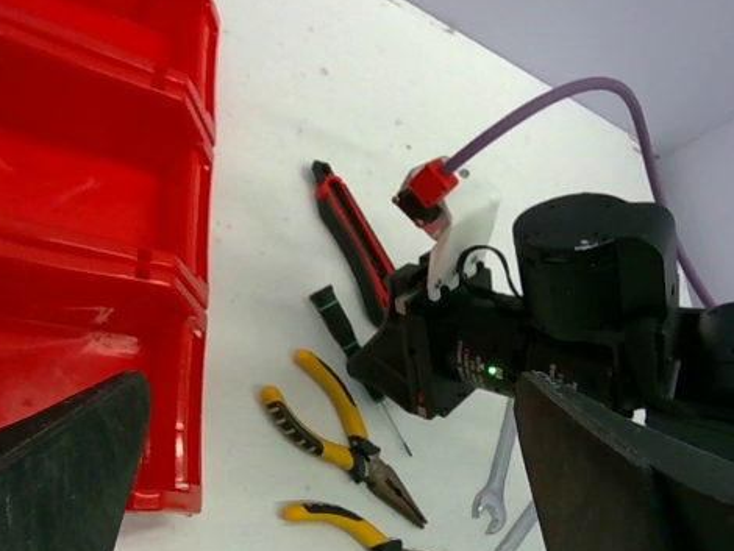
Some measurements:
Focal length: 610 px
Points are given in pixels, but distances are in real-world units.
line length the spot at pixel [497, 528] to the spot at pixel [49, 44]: 46.0 centimetres
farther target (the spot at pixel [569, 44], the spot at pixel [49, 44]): The spot at pixel [569, 44]
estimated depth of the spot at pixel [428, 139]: 63.0 centimetres
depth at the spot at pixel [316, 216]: 49.9 centimetres
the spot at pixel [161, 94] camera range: 35.5 centimetres
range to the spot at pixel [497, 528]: 49.0 centimetres
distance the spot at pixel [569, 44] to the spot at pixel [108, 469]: 79.9 centimetres
